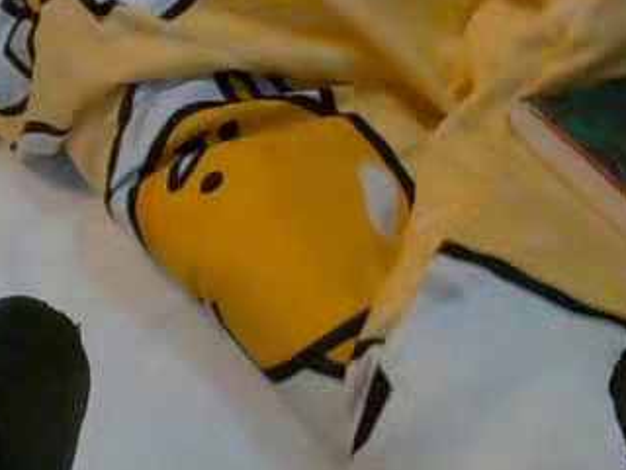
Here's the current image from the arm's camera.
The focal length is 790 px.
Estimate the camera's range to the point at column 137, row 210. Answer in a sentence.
It's roughly 313 millimeters from the lens.
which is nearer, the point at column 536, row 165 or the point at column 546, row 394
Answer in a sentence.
That's the point at column 546, row 394.
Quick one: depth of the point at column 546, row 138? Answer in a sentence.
The camera is 275 millimeters from the point at column 546, row 138.
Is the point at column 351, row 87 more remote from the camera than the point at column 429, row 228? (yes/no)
Yes.
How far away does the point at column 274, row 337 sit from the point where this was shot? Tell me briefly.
Depth: 258 millimeters.
